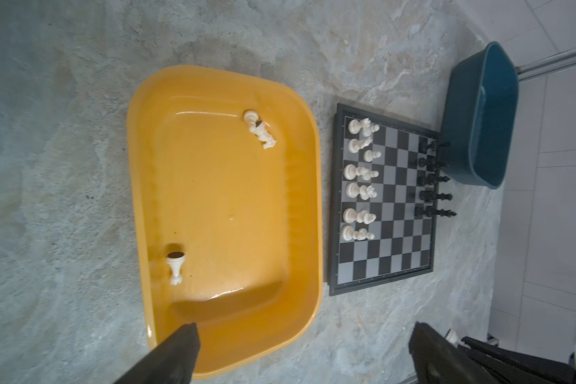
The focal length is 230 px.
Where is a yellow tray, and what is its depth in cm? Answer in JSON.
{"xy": [228, 198], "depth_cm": 26.0}
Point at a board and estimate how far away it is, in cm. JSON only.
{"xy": [367, 264], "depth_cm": 35.6}
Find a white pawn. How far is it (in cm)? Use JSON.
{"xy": [369, 154], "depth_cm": 33.3}
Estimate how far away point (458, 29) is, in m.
0.48
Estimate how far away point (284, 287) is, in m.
0.30
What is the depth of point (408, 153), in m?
0.39
